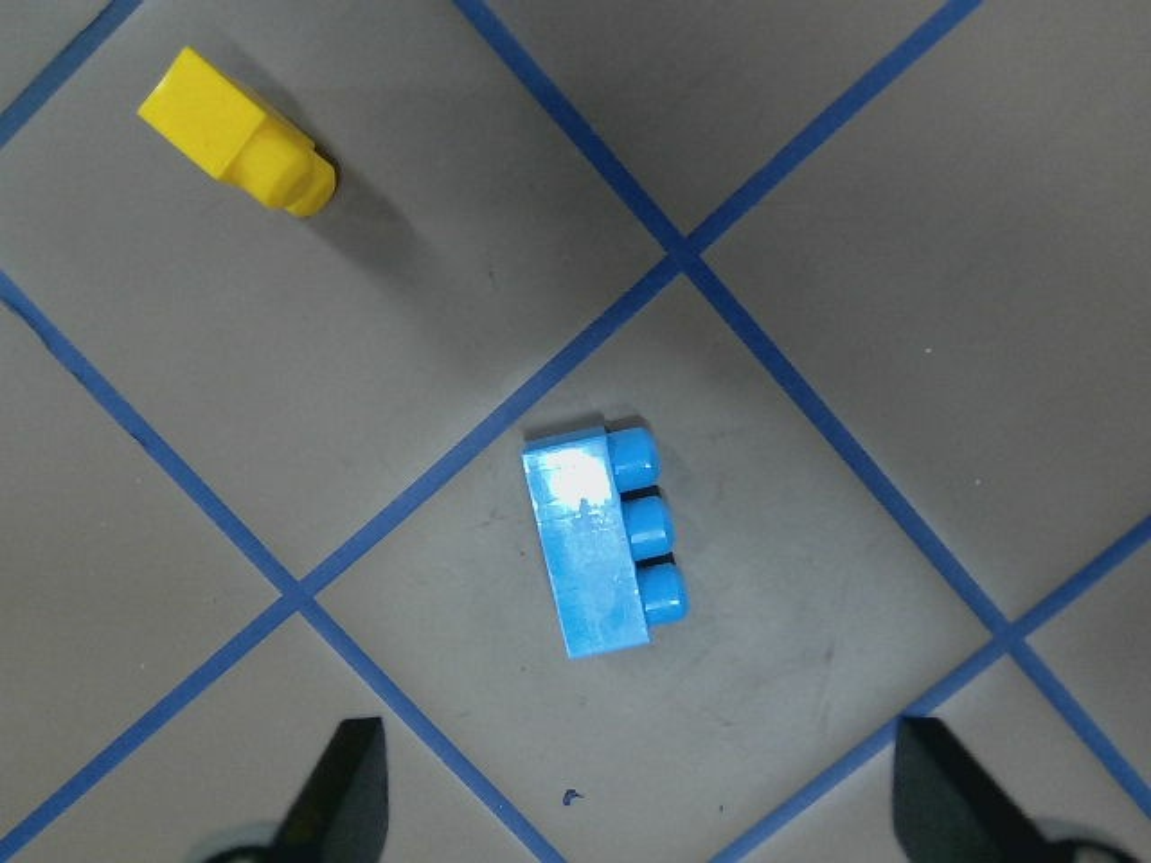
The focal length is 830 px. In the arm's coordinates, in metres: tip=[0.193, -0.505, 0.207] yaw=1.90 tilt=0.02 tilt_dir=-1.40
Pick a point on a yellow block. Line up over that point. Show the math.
Yellow block: at (213, 121)
Spot straight below the gripper: (621, 518)
Gap right in the picture ≈ -0.147 m
Gap up in the picture ≈ 0.158 m
Picture right, in the arm's axes = (cos(yaw), sin(yaw)) = (cos(1.90), sin(1.90)) = (-0.323, 0.946)
Picture up, in the arm's axes = (-sin(yaw), cos(yaw)) = (-0.946, -0.323)
Move = gap right · picture right + gap up · picture up = -0.147 · (-0.323, 0.946) + 0.158 · (-0.946, -0.323) = (-0.102, -0.190) m
New position = tip + move = (0.193, -0.505) + (-0.102, -0.190) = (0.091, -0.695) m
Distance to move = √((-0.102)² + (-0.190)²) = 0.216 m
Lined up already (within 0.02 m)? 0.216 ≥ 0.02, so no
